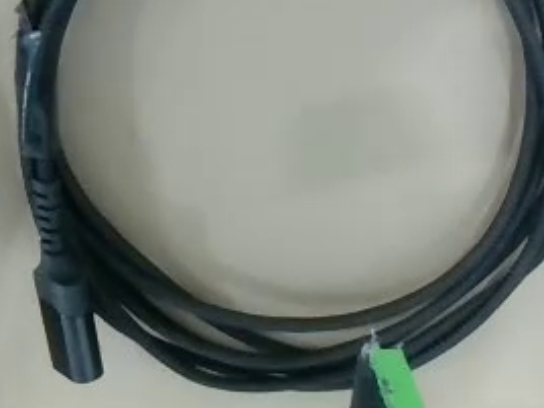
Operator: What's the distance from my viewpoint to the spot at pixel (494, 246), in cm? Format: JSON
Robot: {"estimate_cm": 20.3}
Operator: Which is the closer of the two, the spot at pixel (189, 360) or the spot at pixel (94, 112)? Format: JSON
Robot: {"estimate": "spot at pixel (94, 112)"}
Operator: So which is further, the spot at pixel (429, 25) or the spot at pixel (5, 329)? Format: JSON
Robot: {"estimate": "spot at pixel (5, 329)"}
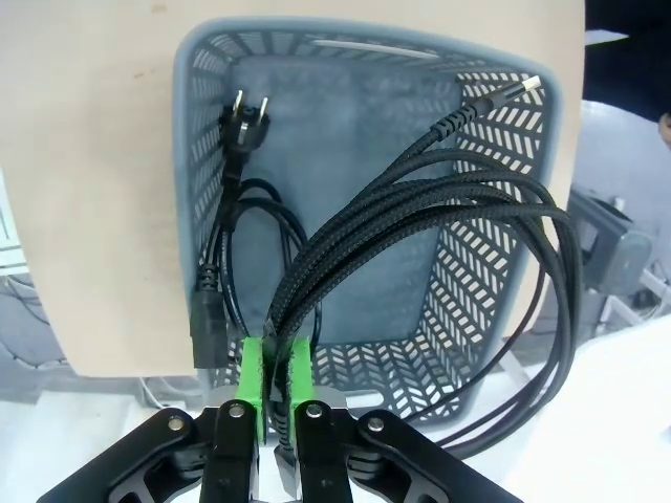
Operator: What's the distance from my viewpoint to the spot at pixel (423, 331), in cm? Format: JSON
Robot: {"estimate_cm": 39.7}
Operator: Which is the closer of the two, the spot at pixel (7, 315) or the spot at pixel (499, 276)? Format: JSON
Robot: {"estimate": "spot at pixel (499, 276)"}
Operator: So which is further, the spot at pixel (150, 92) or the spot at pixel (174, 390)? Format: JSON
Robot: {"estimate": "spot at pixel (174, 390)"}
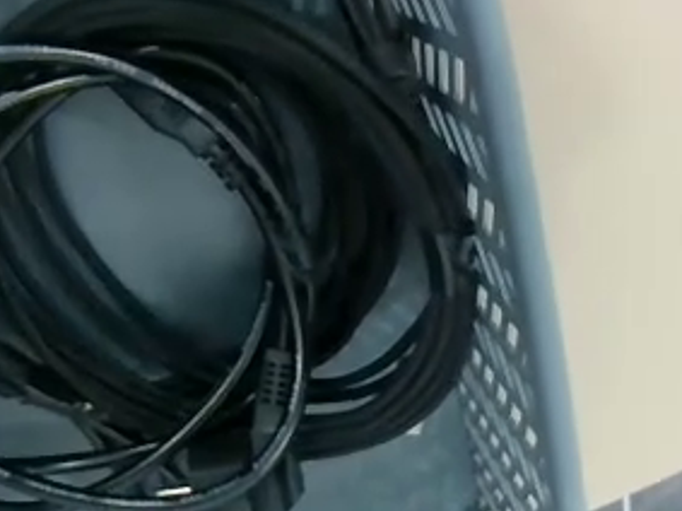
Operator: What's the distance from my viewpoint to the spot at pixel (480, 343), in cm? Format: JSON
Robot: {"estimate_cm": 27.2}
Operator: Which is the closer of the two, the spot at pixel (32, 114) or the spot at pixel (386, 316)? Format: JSON
Robot: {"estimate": "spot at pixel (32, 114)"}
Operator: So which is further, the spot at pixel (331, 389) or the spot at pixel (186, 116)? Format: JSON
Robot: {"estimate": "spot at pixel (331, 389)"}
